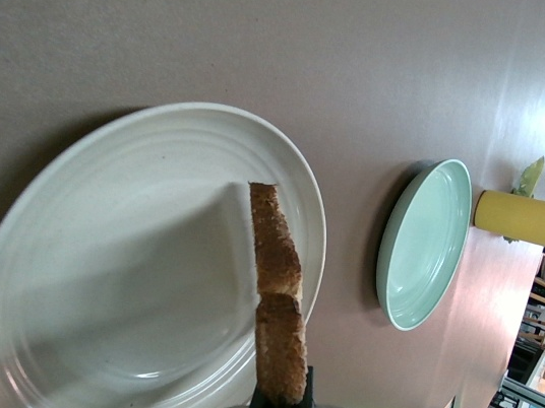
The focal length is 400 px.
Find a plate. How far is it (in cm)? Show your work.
Pixel: (425, 233)
Edges: (395, 325), (450, 159)
Size in pixels = √((450 − 395)² + (325 − 159)²) = 175 px
Physical size ≈ 19.7 cm
Depth = focal length × physical size / size in pixels = 400 × 19.7 / 175 = 45.0 cm
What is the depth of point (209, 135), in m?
0.210
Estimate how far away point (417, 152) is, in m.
0.419
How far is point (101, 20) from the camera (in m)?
0.165
